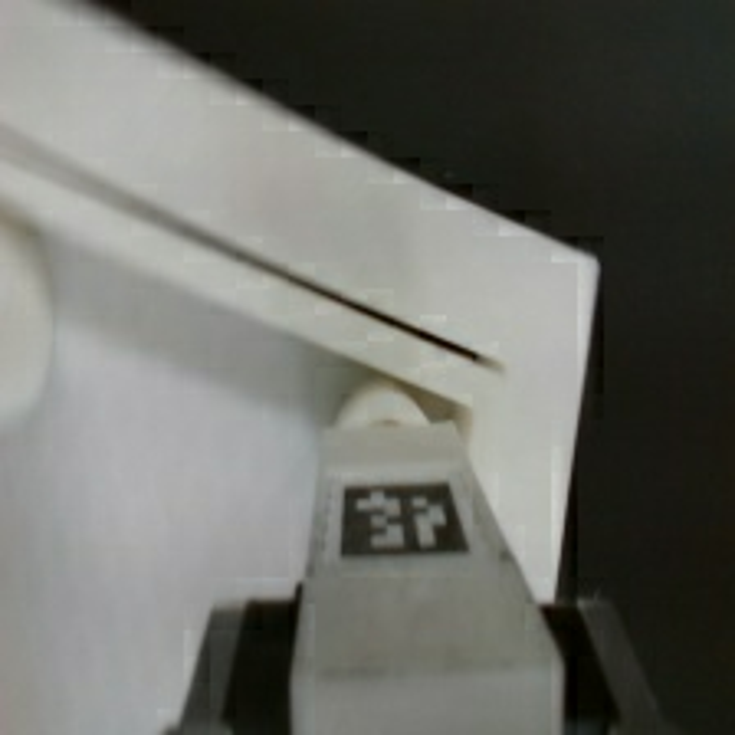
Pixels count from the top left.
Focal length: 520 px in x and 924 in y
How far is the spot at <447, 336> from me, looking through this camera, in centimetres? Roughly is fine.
13 cm.

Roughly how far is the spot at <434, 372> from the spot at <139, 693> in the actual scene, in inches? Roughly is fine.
4 in.

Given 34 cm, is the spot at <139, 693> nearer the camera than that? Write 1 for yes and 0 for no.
1

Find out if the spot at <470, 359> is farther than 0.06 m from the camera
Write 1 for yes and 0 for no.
1

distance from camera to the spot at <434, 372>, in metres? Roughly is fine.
0.13 m.

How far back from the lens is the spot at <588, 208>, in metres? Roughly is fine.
0.16 m.

